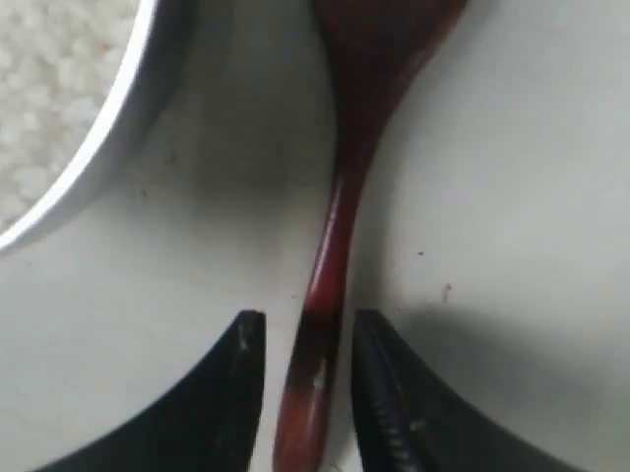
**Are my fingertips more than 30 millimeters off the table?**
No

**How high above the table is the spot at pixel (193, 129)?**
0 millimeters

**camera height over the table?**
130 millimeters

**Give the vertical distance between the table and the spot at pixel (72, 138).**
59 millimeters

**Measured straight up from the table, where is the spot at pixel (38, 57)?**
58 millimeters

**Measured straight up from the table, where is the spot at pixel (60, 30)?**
57 millimeters

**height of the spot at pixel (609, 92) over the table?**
0 millimeters

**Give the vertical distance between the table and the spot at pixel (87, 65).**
58 millimeters

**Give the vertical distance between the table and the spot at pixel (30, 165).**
61 millimeters

